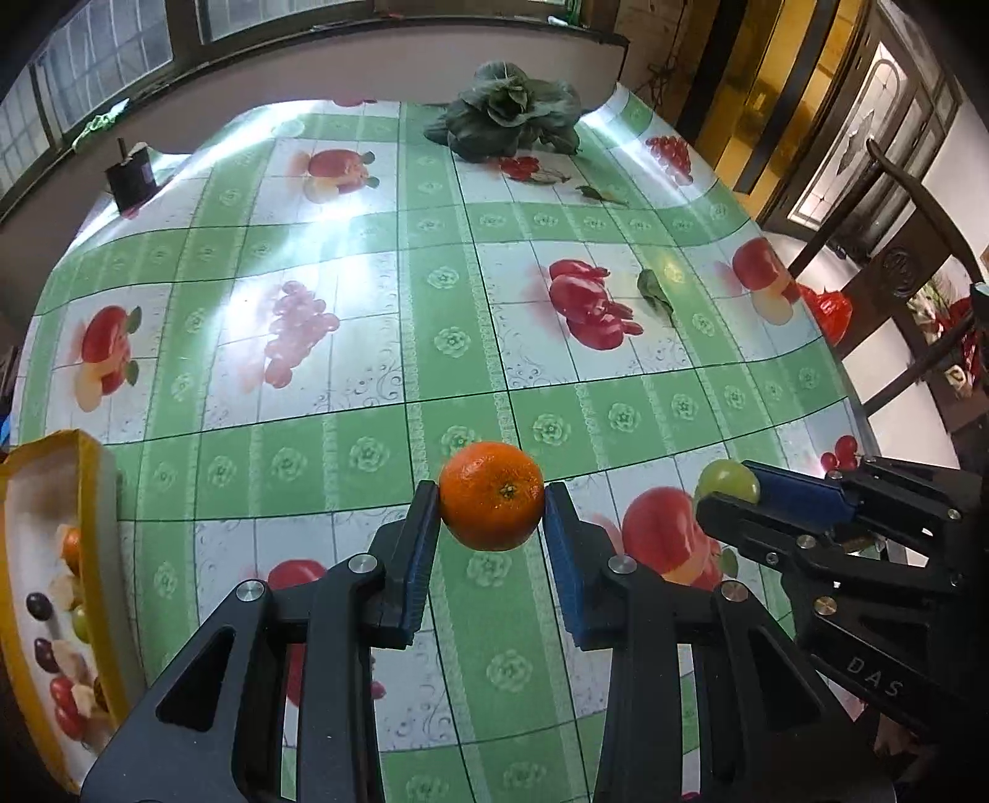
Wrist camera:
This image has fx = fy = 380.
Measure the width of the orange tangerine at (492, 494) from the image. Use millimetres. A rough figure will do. 32
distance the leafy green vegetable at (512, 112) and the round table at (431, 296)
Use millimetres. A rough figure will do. 256
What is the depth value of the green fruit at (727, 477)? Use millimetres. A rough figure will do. 124
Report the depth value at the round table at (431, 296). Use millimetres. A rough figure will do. 257
